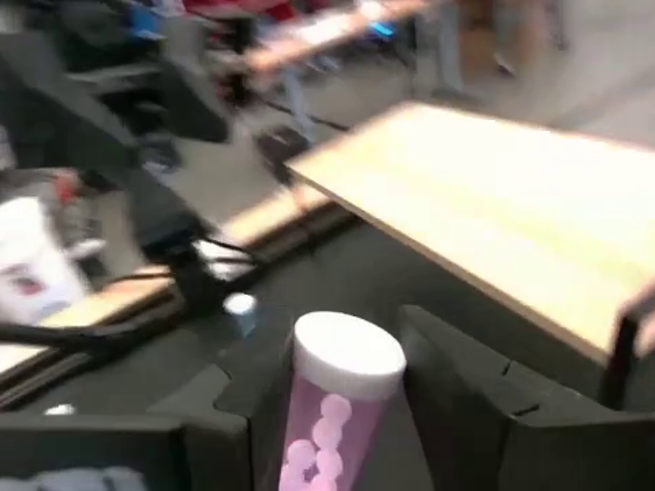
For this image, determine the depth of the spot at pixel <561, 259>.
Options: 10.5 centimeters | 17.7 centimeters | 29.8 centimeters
29.8 centimeters
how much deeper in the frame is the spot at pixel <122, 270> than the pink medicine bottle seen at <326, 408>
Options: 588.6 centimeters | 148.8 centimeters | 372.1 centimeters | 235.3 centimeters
235.3 centimeters
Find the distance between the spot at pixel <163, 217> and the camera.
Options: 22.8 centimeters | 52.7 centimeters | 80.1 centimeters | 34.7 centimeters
52.7 centimeters
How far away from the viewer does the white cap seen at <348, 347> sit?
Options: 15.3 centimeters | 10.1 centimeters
10.1 centimeters
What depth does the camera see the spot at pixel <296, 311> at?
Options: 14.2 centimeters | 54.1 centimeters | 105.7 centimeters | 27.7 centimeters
54.1 centimeters
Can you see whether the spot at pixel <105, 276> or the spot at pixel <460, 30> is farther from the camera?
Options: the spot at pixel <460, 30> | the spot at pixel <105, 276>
the spot at pixel <460, 30>
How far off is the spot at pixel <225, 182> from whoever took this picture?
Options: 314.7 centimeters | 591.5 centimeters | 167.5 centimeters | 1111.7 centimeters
314.7 centimeters
